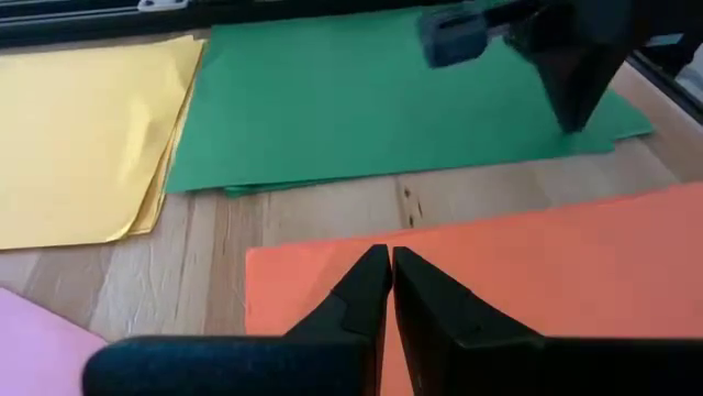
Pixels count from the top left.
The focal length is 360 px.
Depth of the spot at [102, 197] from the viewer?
approximately 235 millimetres

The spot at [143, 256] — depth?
approximately 206 millimetres

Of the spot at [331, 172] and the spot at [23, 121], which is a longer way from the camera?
the spot at [23, 121]

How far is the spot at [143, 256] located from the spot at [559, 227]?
approximately 245 millimetres

